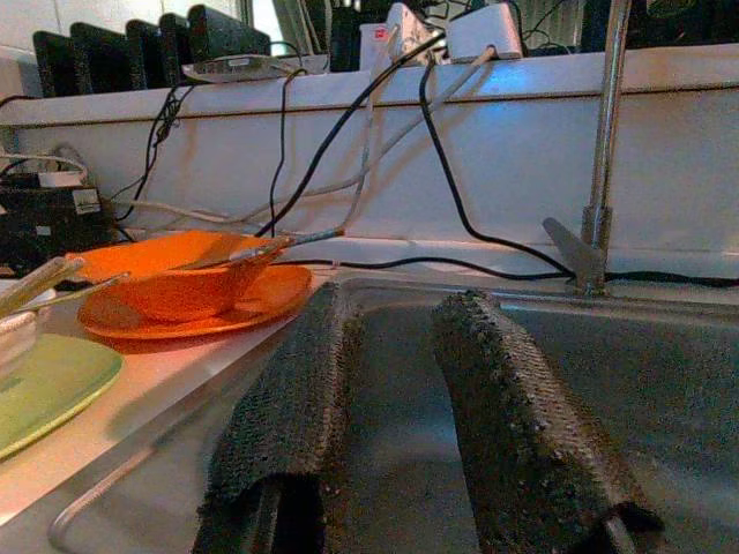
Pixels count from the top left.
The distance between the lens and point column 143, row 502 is 8.3 inches.
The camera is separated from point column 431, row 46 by 20.3 inches.
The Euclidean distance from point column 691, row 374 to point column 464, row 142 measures 12.4 inches.
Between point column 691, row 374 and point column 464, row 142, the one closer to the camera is point column 691, row 374.
